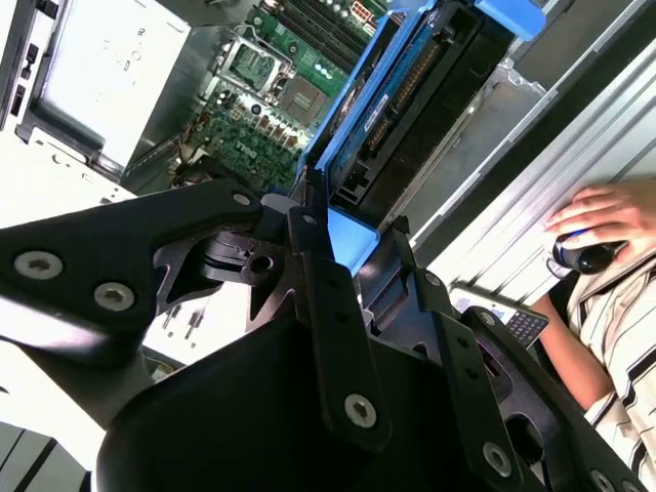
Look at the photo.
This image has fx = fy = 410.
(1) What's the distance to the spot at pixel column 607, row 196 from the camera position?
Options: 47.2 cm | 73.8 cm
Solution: 47.2 cm
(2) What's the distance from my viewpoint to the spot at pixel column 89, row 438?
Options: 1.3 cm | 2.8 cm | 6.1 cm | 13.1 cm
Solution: 6.1 cm
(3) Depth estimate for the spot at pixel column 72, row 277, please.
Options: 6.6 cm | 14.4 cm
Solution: 6.6 cm
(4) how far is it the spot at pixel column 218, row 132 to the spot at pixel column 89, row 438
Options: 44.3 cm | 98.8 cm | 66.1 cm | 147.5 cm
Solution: 44.3 cm
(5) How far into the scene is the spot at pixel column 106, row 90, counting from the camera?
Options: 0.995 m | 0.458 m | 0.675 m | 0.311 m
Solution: 0.311 m
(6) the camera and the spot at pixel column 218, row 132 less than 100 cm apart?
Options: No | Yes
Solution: Yes
